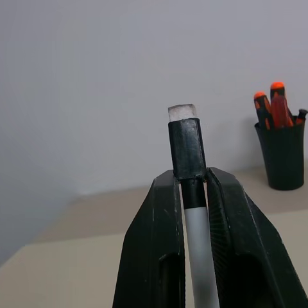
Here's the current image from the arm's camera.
- depth offset the spot at [262, 182] relative to the spot at [228, 195]: 40.4 centimetres
- distance from camera to the marker at [186, 144]: 10.2 centimetres
- 3D distance between the marker at [186, 144] and the spot at [186, 109]: 1.5 centimetres
